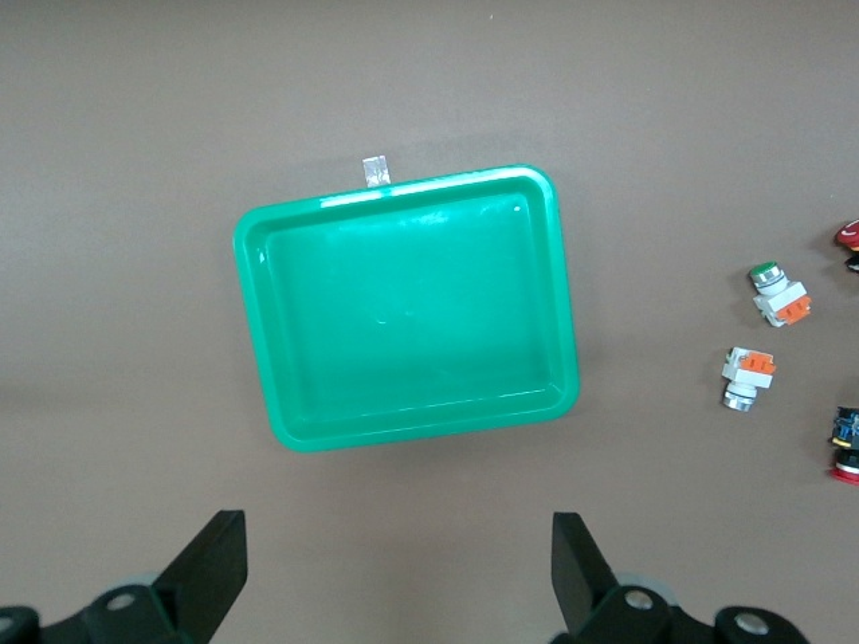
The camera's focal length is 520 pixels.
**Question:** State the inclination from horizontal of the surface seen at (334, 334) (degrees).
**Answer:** 1 degree

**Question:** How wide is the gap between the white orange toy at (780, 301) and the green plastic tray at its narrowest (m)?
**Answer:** 0.193 meters

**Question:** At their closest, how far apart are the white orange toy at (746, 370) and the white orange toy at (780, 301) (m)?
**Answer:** 0.030 meters

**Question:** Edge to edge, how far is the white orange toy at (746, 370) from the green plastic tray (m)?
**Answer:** 0.162 meters

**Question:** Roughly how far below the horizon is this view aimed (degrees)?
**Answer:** 80 degrees

